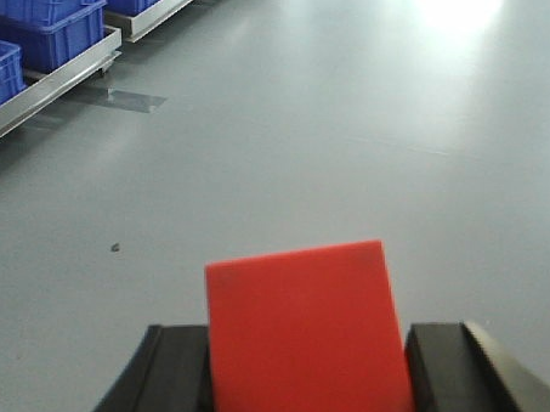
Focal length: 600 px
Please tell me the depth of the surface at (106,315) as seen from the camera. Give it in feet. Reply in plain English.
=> Estimated at 4.9 feet.
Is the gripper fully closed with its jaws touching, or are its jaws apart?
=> Its jaws are apart.
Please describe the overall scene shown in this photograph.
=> The photograph looks across a smooth grey floor with bright light reflecting off its far side. In the foreground, a bright red block-shaped object appears between the two dark jaws of a gripper. Blue plastic crates rest on low metallic platforms at the upper left.
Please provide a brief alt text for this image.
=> Red block between dark gripper jaws above a grey floor
